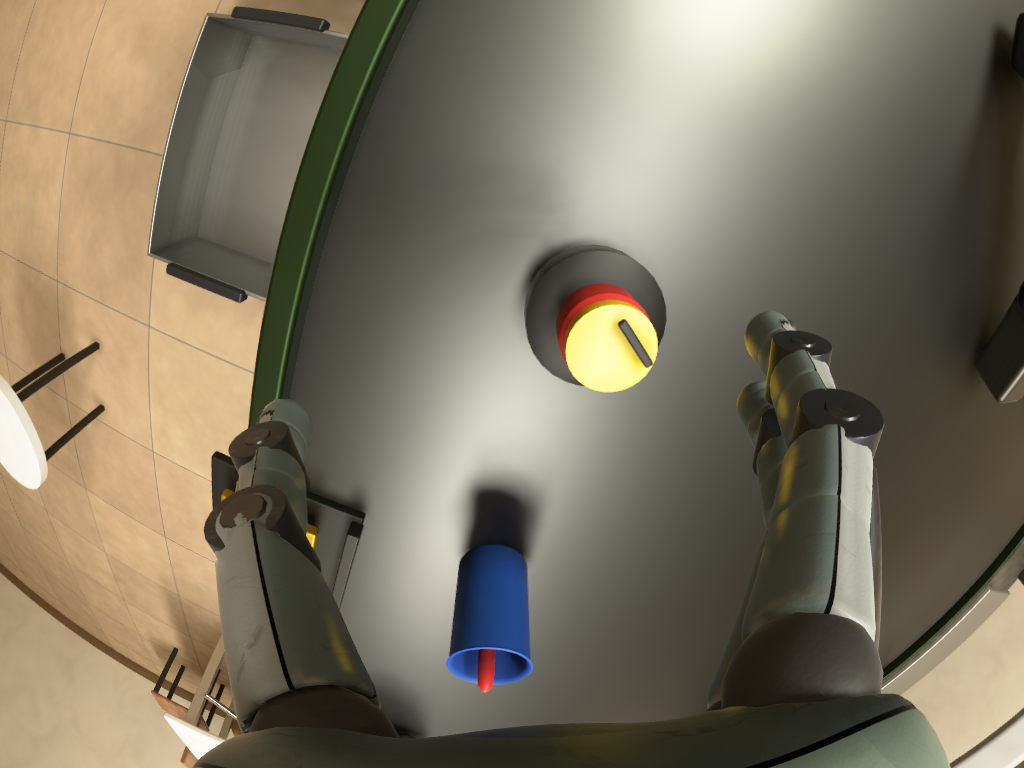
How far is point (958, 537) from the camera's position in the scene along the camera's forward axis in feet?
1.715

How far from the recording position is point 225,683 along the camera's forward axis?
2.556 meters

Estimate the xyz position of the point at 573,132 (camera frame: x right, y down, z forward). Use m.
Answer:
(0.043, -0.178, 0.283)

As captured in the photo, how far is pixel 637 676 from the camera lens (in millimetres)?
617

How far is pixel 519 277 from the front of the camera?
1.089 ft

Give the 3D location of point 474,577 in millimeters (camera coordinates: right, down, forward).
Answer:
(-37, 192, 419)

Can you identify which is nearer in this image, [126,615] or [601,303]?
[601,303]

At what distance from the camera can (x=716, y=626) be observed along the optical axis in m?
0.555

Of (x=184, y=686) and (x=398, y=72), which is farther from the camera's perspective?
(x=184, y=686)

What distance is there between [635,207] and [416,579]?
0.452 meters

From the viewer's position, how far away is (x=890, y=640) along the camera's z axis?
2.255ft

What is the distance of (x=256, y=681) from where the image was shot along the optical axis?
0.044m

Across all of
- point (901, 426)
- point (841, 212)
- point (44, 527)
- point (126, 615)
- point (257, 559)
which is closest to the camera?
point (257, 559)

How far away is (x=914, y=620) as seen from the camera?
0.659 meters

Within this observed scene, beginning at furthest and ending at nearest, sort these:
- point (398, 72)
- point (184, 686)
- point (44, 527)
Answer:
point (184, 686) → point (44, 527) → point (398, 72)

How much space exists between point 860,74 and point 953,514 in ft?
2.366

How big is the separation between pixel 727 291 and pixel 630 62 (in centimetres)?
19.5

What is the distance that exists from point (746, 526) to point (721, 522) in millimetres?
39

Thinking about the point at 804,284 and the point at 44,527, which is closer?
the point at 804,284

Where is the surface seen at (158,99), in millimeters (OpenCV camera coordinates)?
(-1094, -881, 889)

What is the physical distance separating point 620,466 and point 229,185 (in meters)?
1.282

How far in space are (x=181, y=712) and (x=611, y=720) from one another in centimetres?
340.6

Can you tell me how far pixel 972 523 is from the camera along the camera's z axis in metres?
0.510
